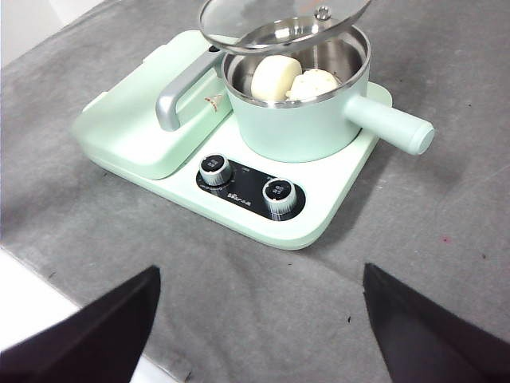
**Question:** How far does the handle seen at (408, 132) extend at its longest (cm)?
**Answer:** 8.4cm

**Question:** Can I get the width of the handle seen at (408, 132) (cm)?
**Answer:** 2.9cm

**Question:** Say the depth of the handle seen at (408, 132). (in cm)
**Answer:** 31.2cm

